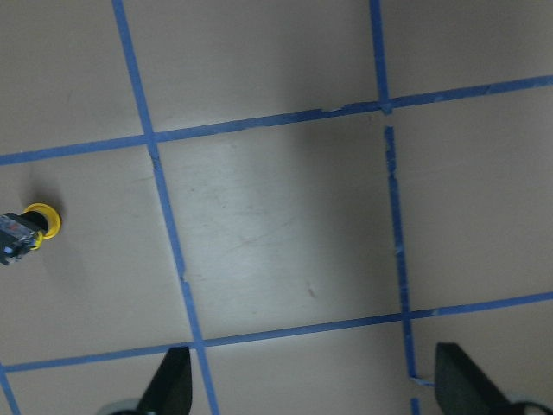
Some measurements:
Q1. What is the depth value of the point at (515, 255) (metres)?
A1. Somewhere near 0.445 m.

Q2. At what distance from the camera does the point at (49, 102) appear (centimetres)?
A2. About 39.9 cm from the camera.

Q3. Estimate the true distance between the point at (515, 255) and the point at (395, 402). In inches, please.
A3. Looks like 8.9 in.

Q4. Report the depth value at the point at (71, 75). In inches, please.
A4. Maybe 15.5 in.

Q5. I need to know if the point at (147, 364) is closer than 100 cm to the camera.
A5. yes

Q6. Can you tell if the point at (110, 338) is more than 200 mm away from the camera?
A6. yes

